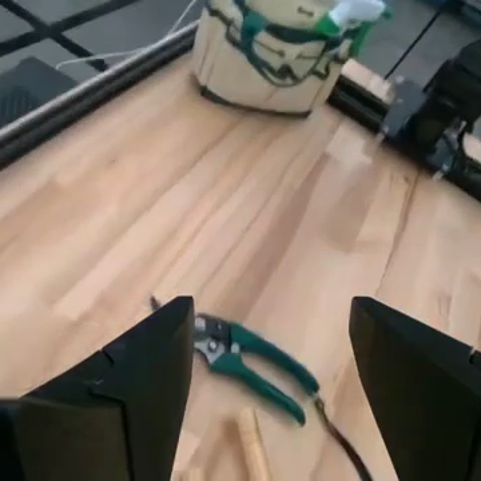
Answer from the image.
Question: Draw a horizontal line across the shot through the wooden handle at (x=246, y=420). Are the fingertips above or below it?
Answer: Above

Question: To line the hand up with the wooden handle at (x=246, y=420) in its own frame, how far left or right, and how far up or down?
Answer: 0.3 centimetres to the left, 18.9 centimetres down

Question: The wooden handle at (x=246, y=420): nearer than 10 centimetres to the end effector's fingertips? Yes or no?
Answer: No

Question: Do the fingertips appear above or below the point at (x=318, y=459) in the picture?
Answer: Above

